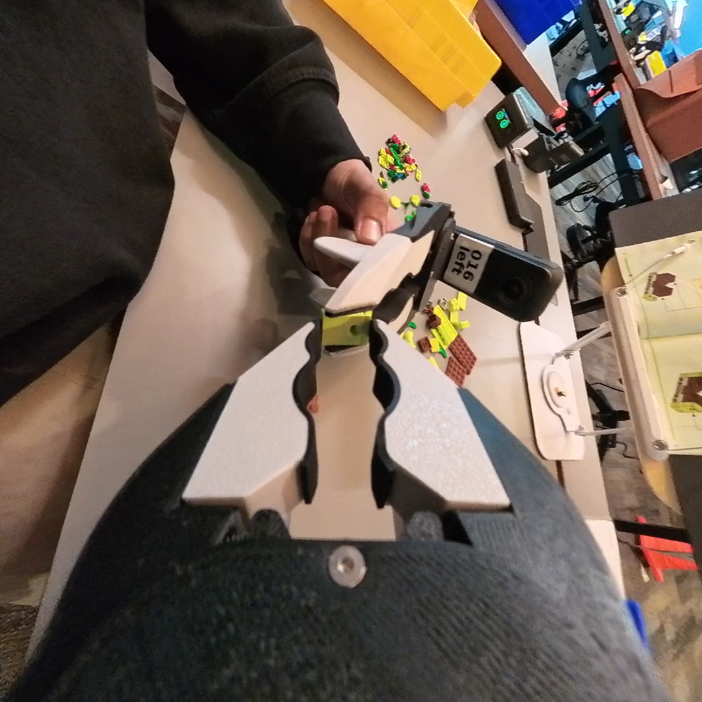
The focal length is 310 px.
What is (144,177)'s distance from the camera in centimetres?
20.1

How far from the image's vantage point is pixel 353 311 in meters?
0.143

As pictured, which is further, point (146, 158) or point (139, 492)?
point (146, 158)

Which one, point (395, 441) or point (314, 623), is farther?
point (395, 441)

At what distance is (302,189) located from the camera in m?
0.271

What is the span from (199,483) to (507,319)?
20.85 inches

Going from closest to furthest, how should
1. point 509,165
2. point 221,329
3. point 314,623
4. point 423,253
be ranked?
point 314,623
point 423,253
point 221,329
point 509,165

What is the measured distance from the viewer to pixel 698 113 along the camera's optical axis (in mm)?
1615

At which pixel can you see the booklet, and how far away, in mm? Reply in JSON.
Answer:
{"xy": [683, 341], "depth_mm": 371}

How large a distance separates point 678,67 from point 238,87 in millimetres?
2570

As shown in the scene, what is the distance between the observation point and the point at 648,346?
1.263 feet

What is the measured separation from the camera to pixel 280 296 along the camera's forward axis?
0.274 meters

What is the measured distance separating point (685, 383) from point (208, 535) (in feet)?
1.668

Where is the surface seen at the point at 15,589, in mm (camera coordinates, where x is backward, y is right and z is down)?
(-200, -218, 154)

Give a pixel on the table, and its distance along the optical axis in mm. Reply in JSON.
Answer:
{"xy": [202, 229], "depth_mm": 247}

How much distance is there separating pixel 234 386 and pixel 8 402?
20.2cm

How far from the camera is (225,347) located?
9.31 inches

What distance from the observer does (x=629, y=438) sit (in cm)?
256.5

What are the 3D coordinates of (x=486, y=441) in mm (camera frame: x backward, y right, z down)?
(-77, 33, 22)
